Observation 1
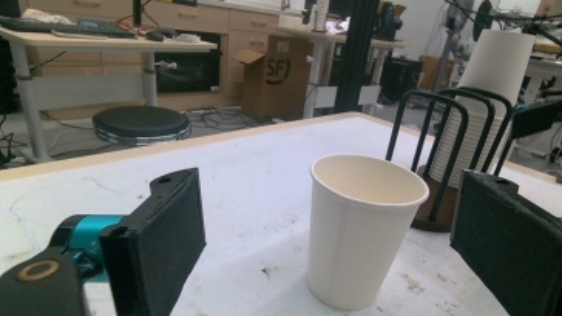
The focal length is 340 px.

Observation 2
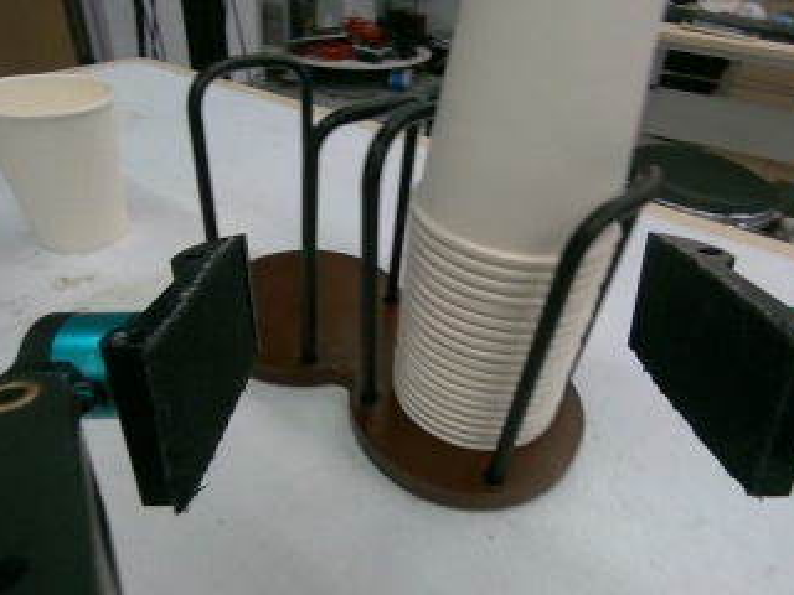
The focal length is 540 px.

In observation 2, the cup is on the left.
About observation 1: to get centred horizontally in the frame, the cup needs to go left.
